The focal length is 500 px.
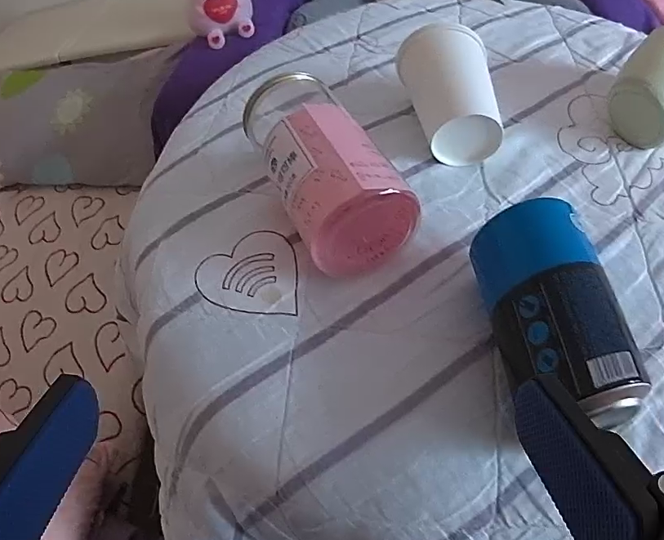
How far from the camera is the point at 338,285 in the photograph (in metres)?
0.290

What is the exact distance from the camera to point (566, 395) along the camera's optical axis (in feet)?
0.320

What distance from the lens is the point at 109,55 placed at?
3.614ft

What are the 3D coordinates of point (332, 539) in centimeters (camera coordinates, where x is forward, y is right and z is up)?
(22.9, 0.2, -13.6)

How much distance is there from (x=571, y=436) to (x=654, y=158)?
0.337 m

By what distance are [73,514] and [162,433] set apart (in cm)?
34.7

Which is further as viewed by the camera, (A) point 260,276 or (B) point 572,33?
(B) point 572,33

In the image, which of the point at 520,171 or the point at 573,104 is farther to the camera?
the point at 573,104

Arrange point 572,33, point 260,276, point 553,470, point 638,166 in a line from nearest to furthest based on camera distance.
point 553,470 → point 260,276 → point 638,166 → point 572,33

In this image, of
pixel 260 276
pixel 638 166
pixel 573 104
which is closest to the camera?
pixel 260 276

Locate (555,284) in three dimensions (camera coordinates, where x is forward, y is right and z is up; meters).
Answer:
(0.211, 0.100, -0.008)

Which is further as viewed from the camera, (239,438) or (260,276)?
(260,276)

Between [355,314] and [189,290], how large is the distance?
102 mm

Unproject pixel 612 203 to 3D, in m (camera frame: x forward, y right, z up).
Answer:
(0.306, 0.193, 0.043)

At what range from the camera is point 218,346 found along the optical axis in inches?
10.79

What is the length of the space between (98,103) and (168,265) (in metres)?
0.845

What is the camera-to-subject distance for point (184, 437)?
0.269 meters

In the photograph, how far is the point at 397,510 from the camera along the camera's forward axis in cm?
21.6

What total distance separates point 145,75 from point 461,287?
92.9cm

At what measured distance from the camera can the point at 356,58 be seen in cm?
43.7

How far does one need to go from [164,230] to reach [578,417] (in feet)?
0.974

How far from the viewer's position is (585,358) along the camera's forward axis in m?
0.188

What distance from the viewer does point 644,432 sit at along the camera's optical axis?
21.3cm
